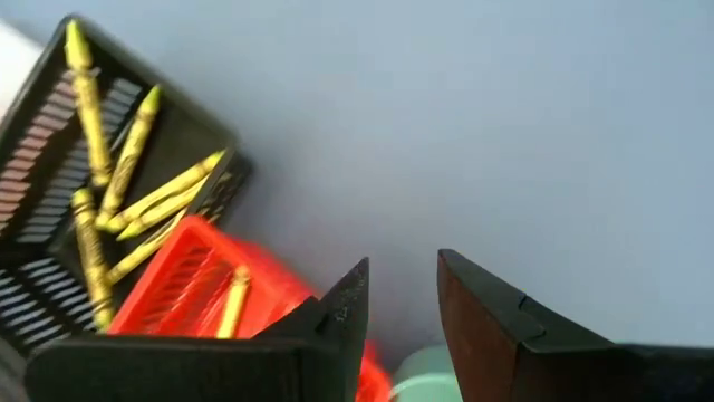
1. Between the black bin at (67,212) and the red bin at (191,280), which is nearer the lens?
From the camera's viewpoint, the closer of the red bin at (191,280) and the black bin at (67,212) is the red bin.
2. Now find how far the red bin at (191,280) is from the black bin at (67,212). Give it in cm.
The red bin at (191,280) lies at a distance from the black bin at (67,212) of about 11.3cm.
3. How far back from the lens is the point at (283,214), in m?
From where the picture was taken, the point at (283,214) is about 0.205m away.
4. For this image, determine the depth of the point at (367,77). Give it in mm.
The camera sees the point at (367,77) at a depth of 198mm.
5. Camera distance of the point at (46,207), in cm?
In camera coordinates, the point at (46,207) has a depth of 21.1cm.
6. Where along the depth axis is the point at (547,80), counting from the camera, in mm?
The point at (547,80) is at a depth of 181mm.
